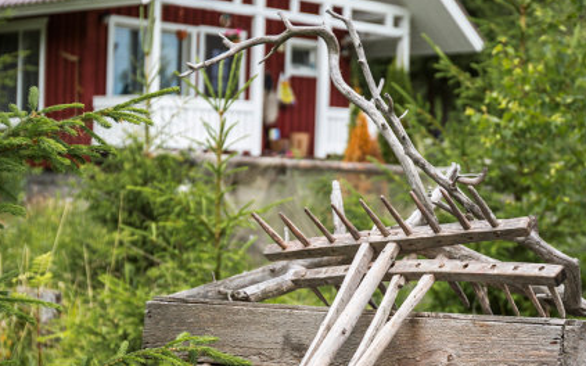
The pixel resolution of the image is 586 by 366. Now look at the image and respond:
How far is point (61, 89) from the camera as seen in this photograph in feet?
52.0

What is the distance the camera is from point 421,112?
6.95m

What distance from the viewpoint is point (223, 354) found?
252 centimetres

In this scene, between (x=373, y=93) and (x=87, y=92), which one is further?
(x=87, y=92)

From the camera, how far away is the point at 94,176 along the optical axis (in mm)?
6937

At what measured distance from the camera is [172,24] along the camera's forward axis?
16.0 metres

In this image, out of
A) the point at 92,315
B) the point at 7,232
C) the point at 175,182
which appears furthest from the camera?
the point at 7,232

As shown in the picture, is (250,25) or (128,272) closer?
(128,272)

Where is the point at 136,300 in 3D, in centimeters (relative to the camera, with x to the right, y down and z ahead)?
(-82, 61, 515)

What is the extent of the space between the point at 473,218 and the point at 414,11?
1554cm

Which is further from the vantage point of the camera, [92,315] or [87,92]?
[87,92]

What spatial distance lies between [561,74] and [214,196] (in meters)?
2.28

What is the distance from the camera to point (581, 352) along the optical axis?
7.19 ft

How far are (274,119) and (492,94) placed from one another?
11.0 meters

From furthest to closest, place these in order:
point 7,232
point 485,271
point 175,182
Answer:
point 7,232 > point 175,182 > point 485,271

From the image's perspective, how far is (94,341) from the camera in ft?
17.5

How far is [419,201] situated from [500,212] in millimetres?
3901

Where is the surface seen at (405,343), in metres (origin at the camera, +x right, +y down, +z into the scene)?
(0.26, 0.38, 2.32)

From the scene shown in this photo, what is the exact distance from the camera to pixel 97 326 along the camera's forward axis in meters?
5.38

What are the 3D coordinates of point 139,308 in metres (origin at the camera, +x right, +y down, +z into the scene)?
(-0.81, 0.66, 5.22)

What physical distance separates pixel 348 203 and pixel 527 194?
1.31 metres

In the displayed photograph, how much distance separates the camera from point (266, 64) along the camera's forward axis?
57.5 feet

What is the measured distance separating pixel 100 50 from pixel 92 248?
867 cm
